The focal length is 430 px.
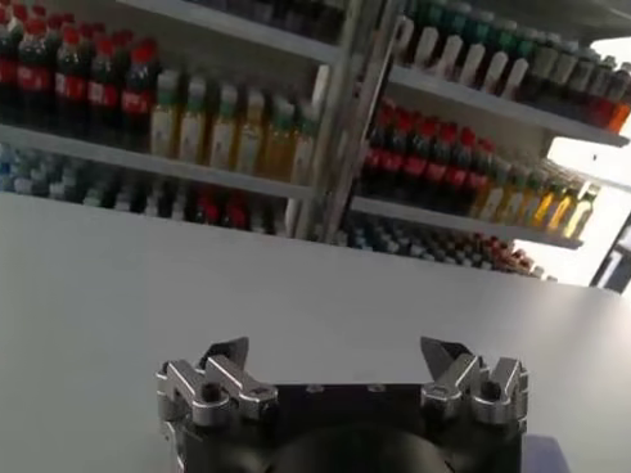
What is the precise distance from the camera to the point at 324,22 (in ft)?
3.47

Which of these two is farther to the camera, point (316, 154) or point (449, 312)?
point (316, 154)

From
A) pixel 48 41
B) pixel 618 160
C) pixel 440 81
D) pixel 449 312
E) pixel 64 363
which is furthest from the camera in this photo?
pixel 618 160

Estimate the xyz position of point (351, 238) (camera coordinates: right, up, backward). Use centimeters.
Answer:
(11.5, -0.7, -135.9)

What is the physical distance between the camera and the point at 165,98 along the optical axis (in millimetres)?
1006

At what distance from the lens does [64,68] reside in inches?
36.68

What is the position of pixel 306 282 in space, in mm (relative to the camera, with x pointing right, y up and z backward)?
(-11, -58, -537)

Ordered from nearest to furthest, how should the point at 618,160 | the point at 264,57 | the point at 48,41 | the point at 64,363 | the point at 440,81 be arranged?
the point at 64,363 → the point at 48,41 → the point at 440,81 → the point at 264,57 → the point at 618,160

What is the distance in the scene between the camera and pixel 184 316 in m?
0.41

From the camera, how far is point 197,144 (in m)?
1.06

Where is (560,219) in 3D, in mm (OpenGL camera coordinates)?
(804, 56, -1390)

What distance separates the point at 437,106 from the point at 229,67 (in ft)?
2.36

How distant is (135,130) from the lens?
3.373 feet

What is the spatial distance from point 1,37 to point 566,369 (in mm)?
1197

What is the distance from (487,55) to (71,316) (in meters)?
1.20

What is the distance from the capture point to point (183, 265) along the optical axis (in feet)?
1.61

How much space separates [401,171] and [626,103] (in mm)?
744

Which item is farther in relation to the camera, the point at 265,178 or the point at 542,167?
the point at 542,167

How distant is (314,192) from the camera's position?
113.6 centimetres

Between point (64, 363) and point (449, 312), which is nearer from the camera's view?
point (64, 363)

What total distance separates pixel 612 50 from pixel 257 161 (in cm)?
152.6

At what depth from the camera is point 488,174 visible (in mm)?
1298

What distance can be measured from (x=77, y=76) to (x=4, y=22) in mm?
185
